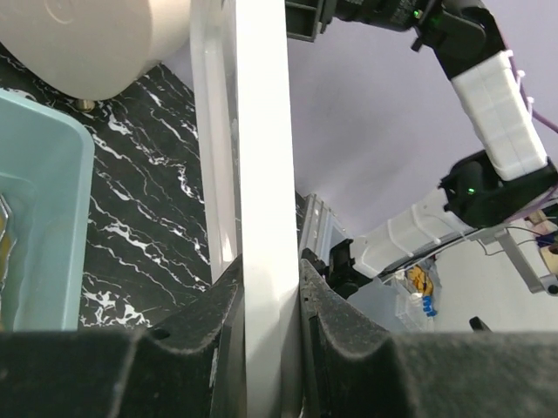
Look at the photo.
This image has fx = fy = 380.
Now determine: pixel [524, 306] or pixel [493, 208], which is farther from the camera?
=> pixel [524, 306]
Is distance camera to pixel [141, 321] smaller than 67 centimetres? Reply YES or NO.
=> YES.
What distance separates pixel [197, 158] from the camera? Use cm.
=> 71.4
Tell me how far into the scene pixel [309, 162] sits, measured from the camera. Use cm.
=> 91.0
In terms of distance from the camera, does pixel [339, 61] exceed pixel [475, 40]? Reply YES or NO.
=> YES.
